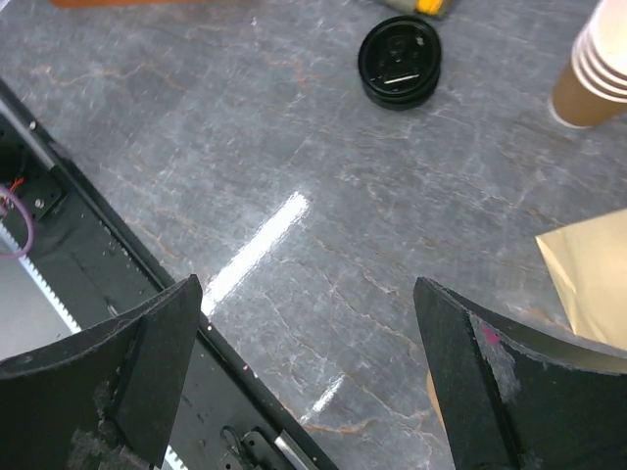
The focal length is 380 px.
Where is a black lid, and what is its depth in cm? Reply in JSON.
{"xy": [399, 59], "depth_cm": 42.9}
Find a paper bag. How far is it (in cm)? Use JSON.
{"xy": [584, 254], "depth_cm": 31.9}
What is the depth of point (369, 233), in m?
0.449
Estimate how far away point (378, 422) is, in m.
0.422
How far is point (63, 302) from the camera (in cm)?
51.8
